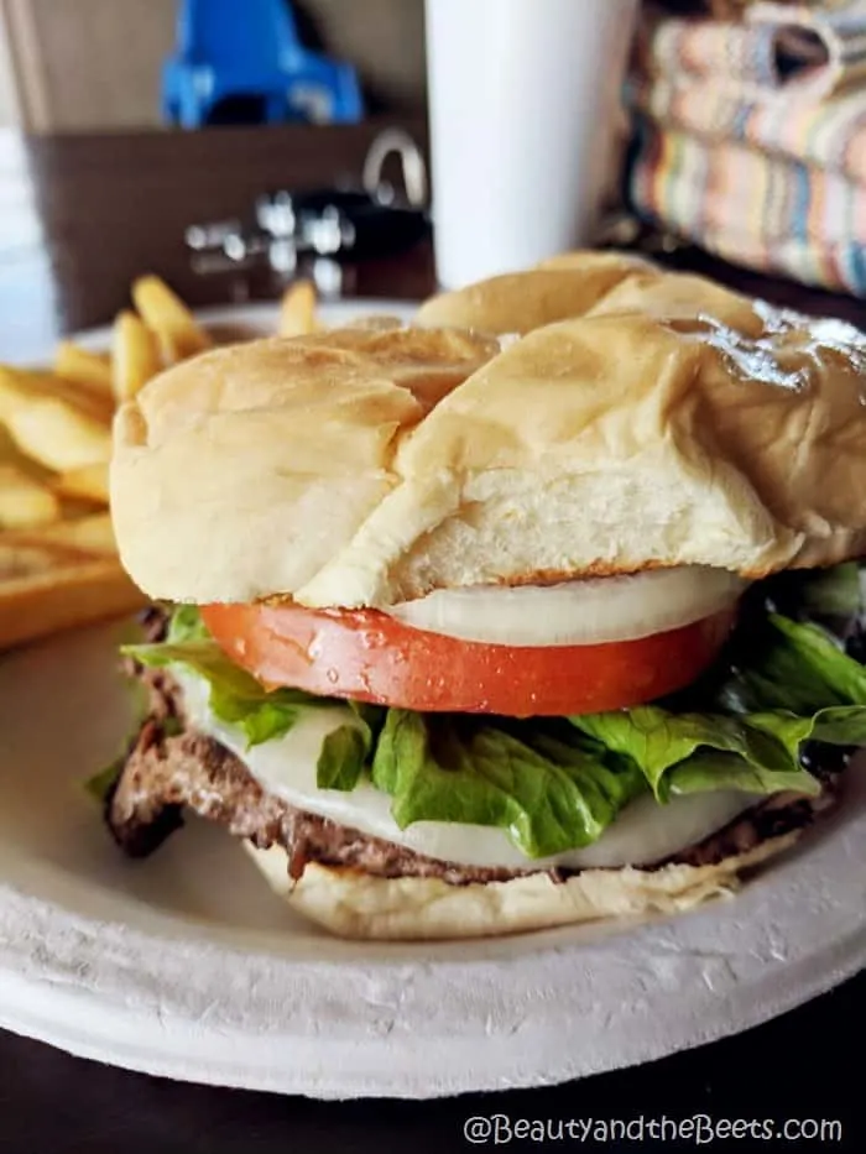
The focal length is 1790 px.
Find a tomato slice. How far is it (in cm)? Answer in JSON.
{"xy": [454, 662], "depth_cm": 27.5}
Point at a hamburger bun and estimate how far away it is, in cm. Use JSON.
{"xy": [501, 899], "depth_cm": 27.9}
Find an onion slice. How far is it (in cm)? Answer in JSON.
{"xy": [575, 607], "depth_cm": 27.0}
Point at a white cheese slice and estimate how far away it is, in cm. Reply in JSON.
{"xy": [449, 840], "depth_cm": 27.8}
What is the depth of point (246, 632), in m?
0.288
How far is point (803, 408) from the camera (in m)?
0.266
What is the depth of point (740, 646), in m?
0.303
